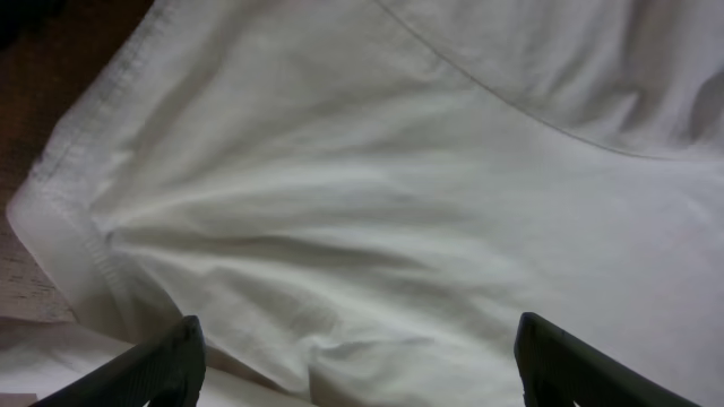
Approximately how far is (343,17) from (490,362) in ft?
0.572

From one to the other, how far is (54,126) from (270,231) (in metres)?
0.091

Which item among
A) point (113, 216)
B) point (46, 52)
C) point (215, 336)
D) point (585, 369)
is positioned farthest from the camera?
point (215, 336)

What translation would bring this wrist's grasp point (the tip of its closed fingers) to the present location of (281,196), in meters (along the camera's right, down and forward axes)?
(-0.033, -0.037, 0.059)

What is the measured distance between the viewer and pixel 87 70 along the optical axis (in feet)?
0.440

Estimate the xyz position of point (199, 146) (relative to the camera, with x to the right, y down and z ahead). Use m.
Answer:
(-0.065, -0.023, 0.146)

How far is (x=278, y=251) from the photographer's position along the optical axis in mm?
161

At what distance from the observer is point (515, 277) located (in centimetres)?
17.2

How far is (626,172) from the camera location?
0.158 meters

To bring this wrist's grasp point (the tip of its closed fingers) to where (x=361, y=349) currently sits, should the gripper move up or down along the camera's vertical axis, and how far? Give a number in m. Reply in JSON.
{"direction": "down", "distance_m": 0.038}

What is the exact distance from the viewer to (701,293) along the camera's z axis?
18.0 centimetres

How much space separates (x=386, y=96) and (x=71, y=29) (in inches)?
4.54

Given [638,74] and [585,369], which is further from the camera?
[638,74]

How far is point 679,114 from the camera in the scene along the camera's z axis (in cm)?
15.1

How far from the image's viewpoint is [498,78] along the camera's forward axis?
0.143 metres

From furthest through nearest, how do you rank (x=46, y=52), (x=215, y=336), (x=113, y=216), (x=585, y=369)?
(x=215, y=336) > (x=113, y=216) > (x=46, y=52) > (x=585, y=369)

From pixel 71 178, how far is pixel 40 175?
1.2 cm

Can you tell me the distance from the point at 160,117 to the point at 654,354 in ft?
0.858

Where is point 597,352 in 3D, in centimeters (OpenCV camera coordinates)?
(4.6, 2.9, 7.1)

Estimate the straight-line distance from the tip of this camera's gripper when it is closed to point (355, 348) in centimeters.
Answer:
9.3

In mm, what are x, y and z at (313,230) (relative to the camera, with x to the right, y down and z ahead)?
(-21, 11, 159)

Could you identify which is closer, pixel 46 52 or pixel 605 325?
pixel 46 52

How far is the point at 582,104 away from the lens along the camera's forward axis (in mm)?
148

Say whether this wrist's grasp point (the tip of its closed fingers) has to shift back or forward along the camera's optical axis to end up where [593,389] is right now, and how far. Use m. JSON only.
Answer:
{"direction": "back", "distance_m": 0.030}

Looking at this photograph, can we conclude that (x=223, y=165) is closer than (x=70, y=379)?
Yes

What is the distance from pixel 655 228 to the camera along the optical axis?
0.167 metres

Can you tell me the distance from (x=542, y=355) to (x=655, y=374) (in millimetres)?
173
